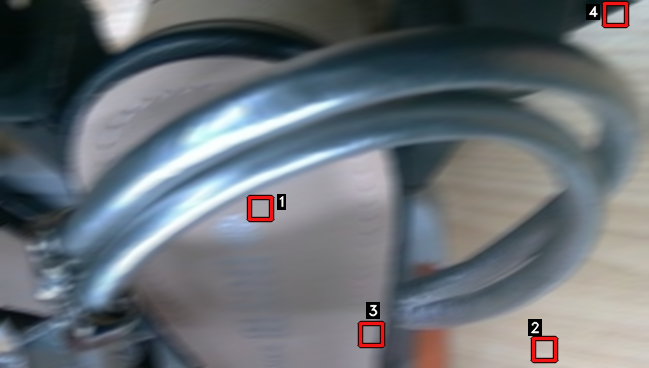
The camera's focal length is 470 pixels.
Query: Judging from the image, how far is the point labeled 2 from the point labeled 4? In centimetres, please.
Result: I get 10.9 cm.
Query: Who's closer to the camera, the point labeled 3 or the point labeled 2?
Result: The point labeled 3 is in front.
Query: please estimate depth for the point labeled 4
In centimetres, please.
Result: Somewhere near 10.0 cm.
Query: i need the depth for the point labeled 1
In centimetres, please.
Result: The camera is 8.2 cm from the point labeled 1.
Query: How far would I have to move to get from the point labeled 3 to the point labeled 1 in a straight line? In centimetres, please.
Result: 5.2 cm or so.
